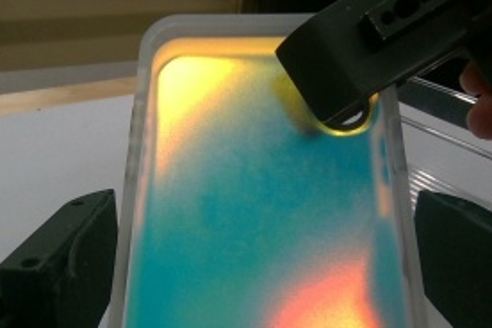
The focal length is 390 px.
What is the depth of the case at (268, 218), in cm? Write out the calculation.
Actual span ≈ 6.5 cm
Edges: (120, 218), (410, 218)
Span in pixels = 410 − 120 = 290 px
Distance from the camera = focal length × actual span / span in pixels = 390 × 6.5 / 290 = 8.7 cm
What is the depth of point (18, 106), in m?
0.416
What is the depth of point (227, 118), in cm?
9.7
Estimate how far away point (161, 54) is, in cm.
10.4
